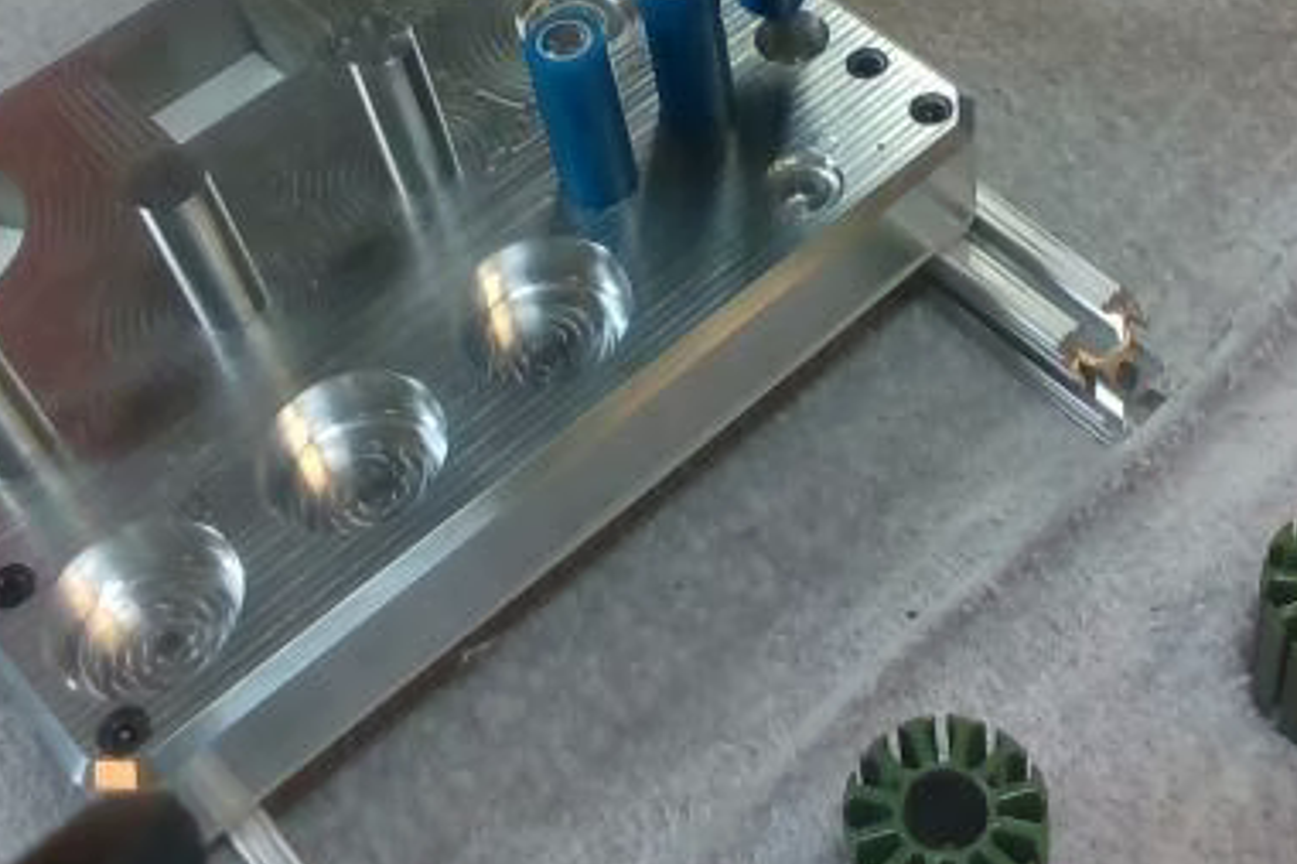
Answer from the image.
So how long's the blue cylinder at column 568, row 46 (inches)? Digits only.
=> 1.9
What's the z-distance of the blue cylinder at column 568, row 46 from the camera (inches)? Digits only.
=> 17.7
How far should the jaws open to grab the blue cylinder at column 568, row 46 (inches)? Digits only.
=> 0.7
